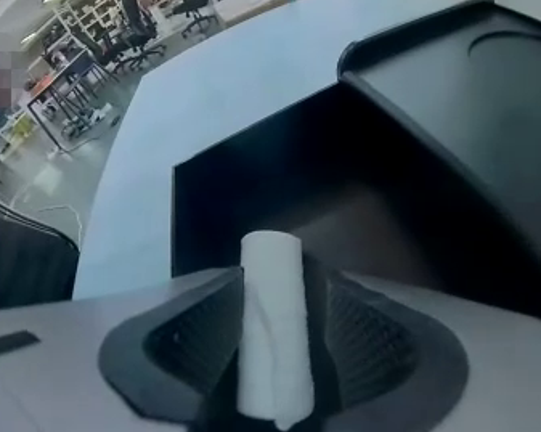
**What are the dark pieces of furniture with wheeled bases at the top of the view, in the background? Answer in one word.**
Chairs

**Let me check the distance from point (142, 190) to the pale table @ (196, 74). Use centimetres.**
about 24.2 centimeters

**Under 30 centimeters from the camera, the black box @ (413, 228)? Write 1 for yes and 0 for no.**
1

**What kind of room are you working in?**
An office or lab

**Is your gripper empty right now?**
No

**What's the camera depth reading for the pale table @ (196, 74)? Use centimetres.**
about 36.1 centimeters

